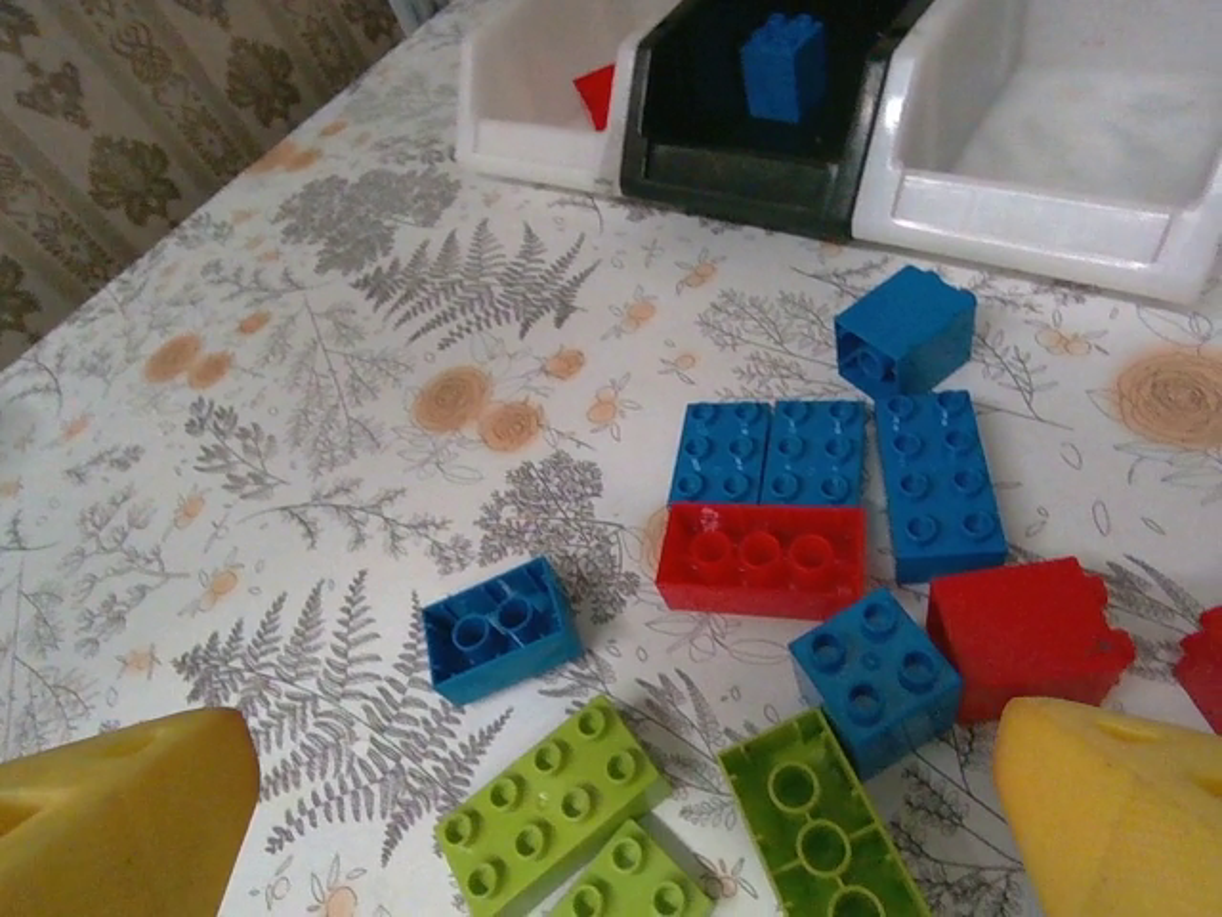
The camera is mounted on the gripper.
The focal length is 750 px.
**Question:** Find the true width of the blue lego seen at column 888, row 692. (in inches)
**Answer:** About 1.3 in

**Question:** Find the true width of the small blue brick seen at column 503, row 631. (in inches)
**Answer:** About 1.4 in

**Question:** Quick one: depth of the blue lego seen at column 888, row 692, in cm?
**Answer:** About 18.7 cm

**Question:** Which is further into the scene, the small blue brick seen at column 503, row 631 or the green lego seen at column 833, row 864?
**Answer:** The small blue brick

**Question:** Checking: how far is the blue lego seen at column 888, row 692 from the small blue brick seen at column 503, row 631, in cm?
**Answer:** About 12.4 cm

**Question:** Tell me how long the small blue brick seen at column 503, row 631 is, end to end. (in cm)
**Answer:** About 5.0 cm

